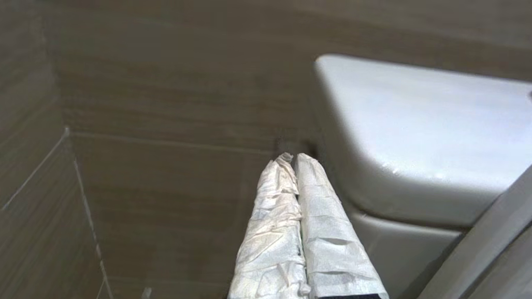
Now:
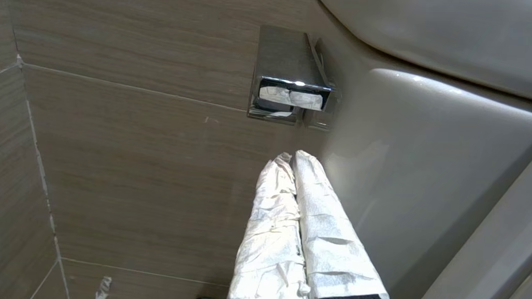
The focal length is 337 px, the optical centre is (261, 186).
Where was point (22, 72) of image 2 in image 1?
[70, 139]
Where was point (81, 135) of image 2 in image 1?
[121, 182]
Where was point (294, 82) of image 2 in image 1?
hidden
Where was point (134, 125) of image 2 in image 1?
[165, 170]
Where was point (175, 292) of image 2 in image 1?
[206, 295]
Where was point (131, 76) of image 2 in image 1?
[161, 134]
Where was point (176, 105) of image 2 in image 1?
[200, 152]
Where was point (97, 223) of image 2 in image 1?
[137, 248]
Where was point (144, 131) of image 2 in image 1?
[174, 174]
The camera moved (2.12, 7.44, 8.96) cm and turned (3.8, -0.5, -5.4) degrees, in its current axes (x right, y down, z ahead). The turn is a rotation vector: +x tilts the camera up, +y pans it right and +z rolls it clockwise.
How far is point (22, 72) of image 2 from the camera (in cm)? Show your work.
Match in image 1: (70, 139)
Lens distortion: small
With the camera's turn undone = (70, 139) rotated by (-3.8, 0.5, 5.4) degrees = (80, 144)
Disparity in y = 144 - 72 = 72 px
Pixels from centre = 144 - 186 = -42 px
Depth = (focal length * move down - pixels from centre * move ahead) / disparity = (337 * 7.44 - (-42) * 8.96) / 72 = (2507.28 - (-376.32)) / 72 = 2883.6 / 72 = 40.0 cm
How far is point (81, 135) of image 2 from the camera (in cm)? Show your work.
Match in image 1: (121, 182)
Lens distortion: small
With the camera's turn undone = (121, 182) rotated by (-3.8, 0.5, 5.4) degrees = (124, 191)
Disparity in y = 191 - 135 = 56 px
Pixels from centre = 191 - 186 = 5 px
Depth = (focal length * move down - pixels from centre * move ahead) / disparity = (337 * 7.44 - 5 * 8.96) / 56 = (2507.28 - 44.8) / 56 = 2462.48 / 56 = 44.0 cm
